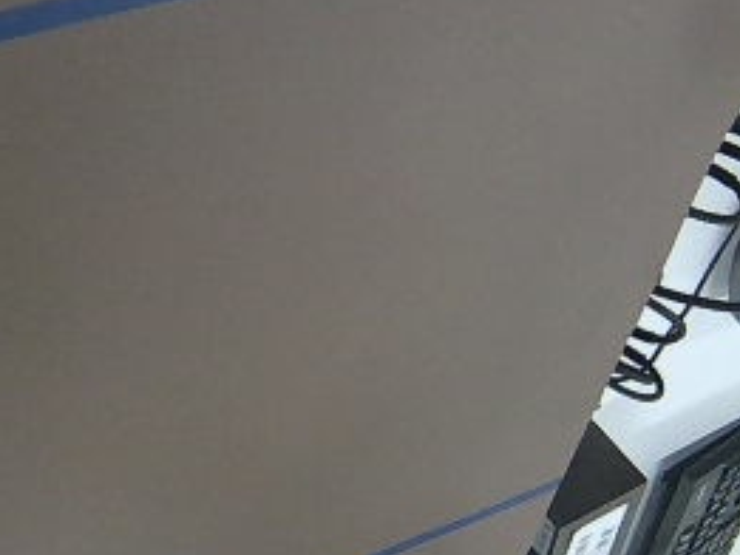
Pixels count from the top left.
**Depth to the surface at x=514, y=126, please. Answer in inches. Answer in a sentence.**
The camera sees the surface at x=514, y=126 at a depth of 20.5 inches.

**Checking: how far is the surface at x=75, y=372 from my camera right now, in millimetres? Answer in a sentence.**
The estimated depth of the surface at x=75, y=372 from the camera is 469 millimetres.

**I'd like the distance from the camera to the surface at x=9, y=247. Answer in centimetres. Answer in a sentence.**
The distance from the camera to the surface at x=9, y=247 is 40.6 centimetres.

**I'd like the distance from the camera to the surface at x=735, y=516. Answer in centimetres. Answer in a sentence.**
The surface at x=735, y=516 appears at a camera distance of 132.1 centimetres.

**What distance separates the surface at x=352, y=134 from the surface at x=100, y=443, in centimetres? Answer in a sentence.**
In the real scene, the surface at x=352, y=134 and the surface at x=100, y=443 are separated by 15.8 centimetres, point to point.

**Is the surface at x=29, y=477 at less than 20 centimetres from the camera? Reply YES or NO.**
NO

